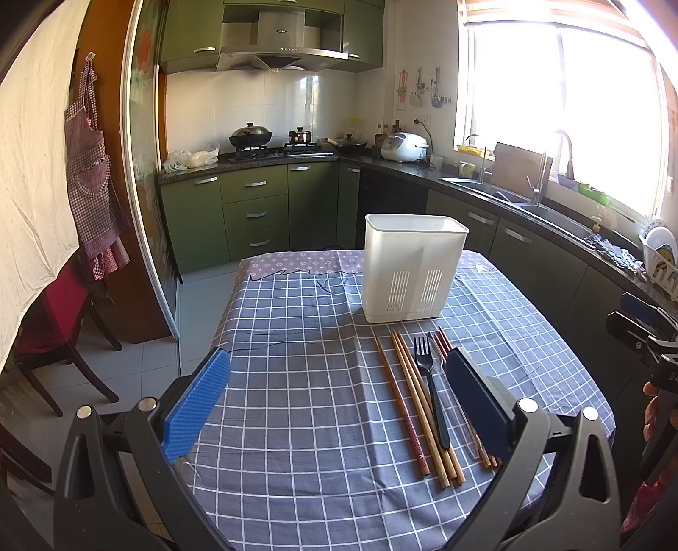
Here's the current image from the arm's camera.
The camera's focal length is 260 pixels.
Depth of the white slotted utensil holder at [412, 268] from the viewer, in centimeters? approx. 35.9cm
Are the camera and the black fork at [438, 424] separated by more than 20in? no
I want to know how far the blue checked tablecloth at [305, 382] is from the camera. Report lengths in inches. approx. 12.6in
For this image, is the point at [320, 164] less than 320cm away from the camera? yes
